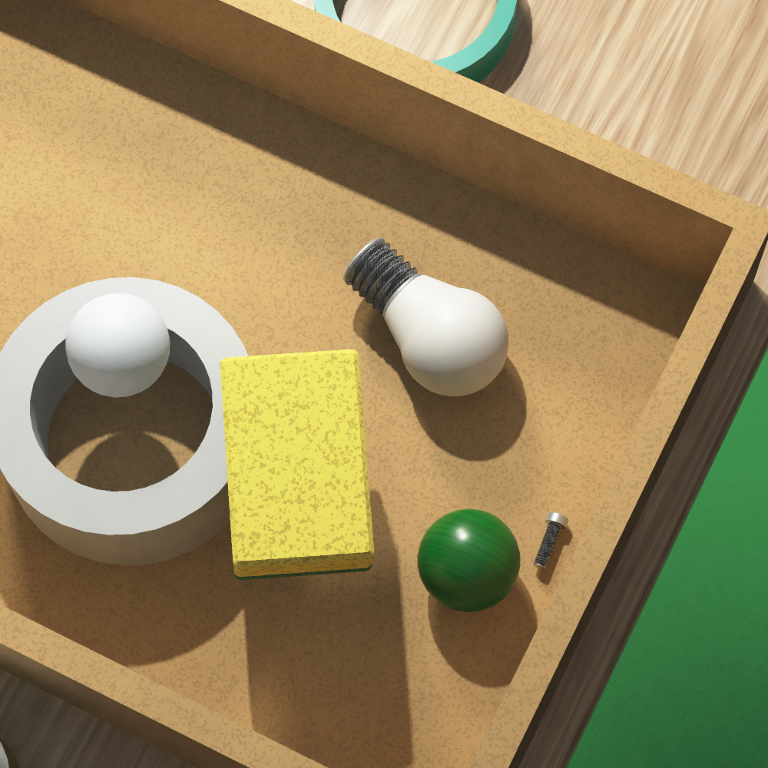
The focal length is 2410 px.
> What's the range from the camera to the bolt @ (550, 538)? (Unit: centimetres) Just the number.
102.0
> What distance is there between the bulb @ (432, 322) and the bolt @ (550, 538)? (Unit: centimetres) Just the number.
10.4
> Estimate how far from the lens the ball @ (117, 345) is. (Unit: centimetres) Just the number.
97.4
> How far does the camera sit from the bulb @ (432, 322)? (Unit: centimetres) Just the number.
101.3
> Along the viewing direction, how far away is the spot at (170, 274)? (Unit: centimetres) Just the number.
107.0
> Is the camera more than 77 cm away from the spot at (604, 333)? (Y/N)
Y.
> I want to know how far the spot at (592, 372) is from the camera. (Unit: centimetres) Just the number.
105.1
